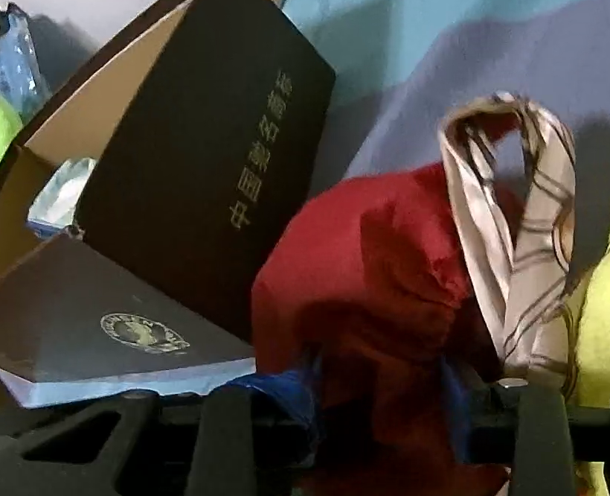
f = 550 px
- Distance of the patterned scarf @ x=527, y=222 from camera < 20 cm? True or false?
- True.
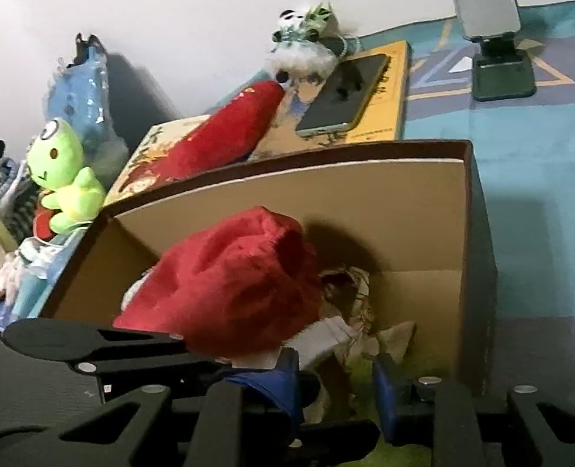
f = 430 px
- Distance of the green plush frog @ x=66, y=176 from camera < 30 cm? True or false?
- False.
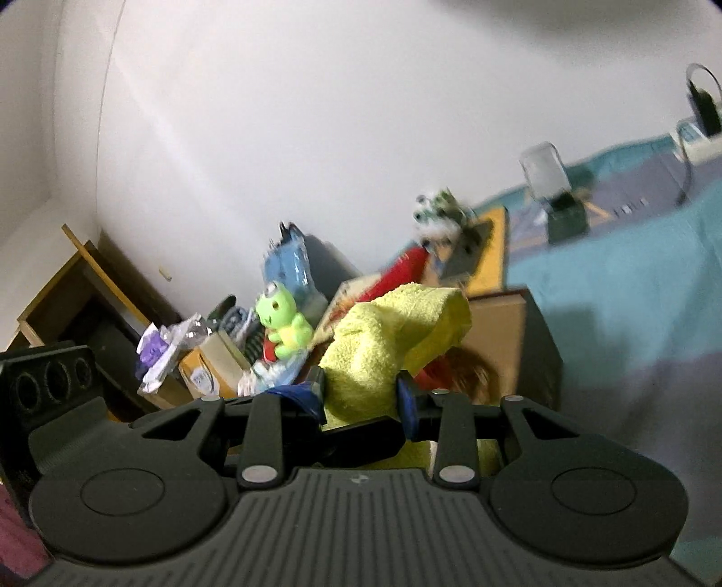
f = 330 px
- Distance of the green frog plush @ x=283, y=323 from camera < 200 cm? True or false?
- True.
